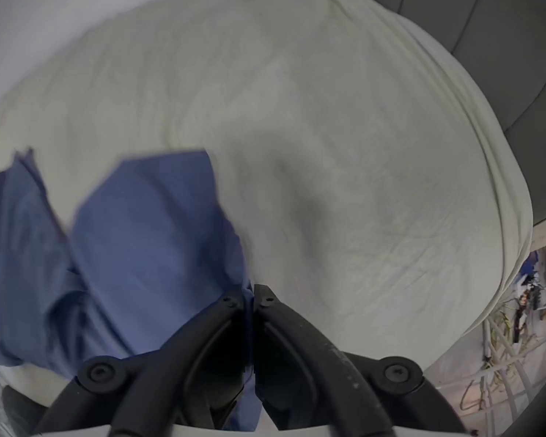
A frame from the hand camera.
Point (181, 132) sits 17.8 centimeters from the camera.
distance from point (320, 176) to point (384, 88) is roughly 16.1 centimeters
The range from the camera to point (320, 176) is 17.4 centimeters.
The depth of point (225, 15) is 24.8 centimeters.
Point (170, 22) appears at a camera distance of 25.3 centimeters.
